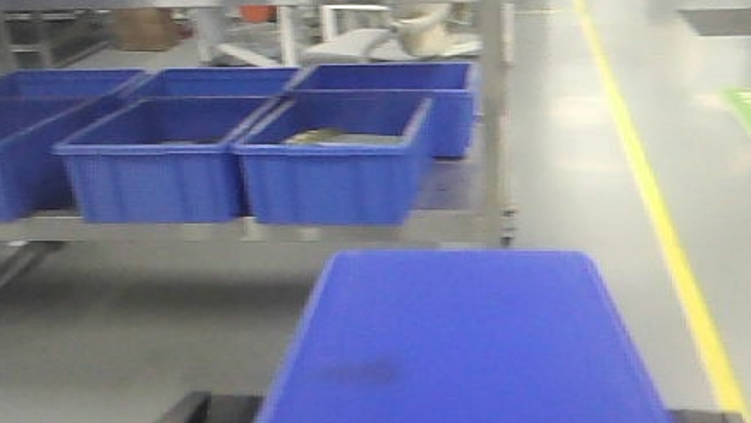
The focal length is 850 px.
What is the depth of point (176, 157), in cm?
167.3
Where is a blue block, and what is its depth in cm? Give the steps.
Location: (155, 160)
Edges: (66, 160), (236, 160)
Size in pixels = 236 - 66 = 170 px
True size ≈ 34.2 cm
Distance = focal length * true size / size in pixels = 850 * 34.2 / 170 = 171.0 cm
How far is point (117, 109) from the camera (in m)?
2.146
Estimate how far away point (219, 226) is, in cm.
174.4
